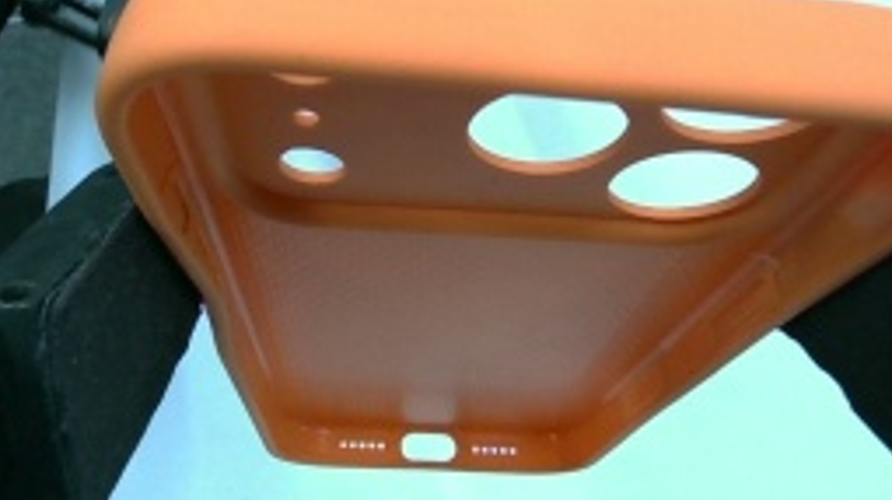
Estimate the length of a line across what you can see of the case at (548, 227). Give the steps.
Real span ≈ 7.0 cm
Edges: (132, 192), (881, 256)
Span in the image = √((881 - 132)² + (256 - 192)²) = 752 px
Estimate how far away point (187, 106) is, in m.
0.066
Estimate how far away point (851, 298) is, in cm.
8.2
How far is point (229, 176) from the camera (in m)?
0.077
